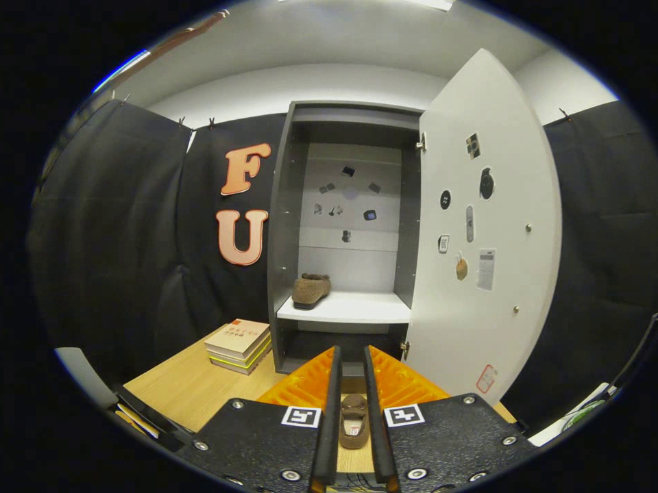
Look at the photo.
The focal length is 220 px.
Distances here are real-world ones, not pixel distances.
Input: The spot at (382, 241) and the spot at (359, 87): distance?
Output: approx 138.7 cm
Input: Compare the spot at (210, 388) with the spot at (171, 223): which one is closer to the camera?
Output: The closer one is the spot at (210, 388).
Input: Find the distance between the spot at (447, 372) and the camera.
Output: Maybe 26.4 cm.
Input: Depth of the spot at (359, 87) from the viewer?
Output: About 121.4 cm.
Input: depth from camera for the spot at (168, 262)
Output: It's 93.0 cm away.
Input: How far off is the spot at (382, 241) from whoever took this picture?
Output: 75.7 cm from the camera.
Input: Measure the straight-line distance from the spot at (171, 223) to the spot at (174, 209).
Output: 9.4 cm
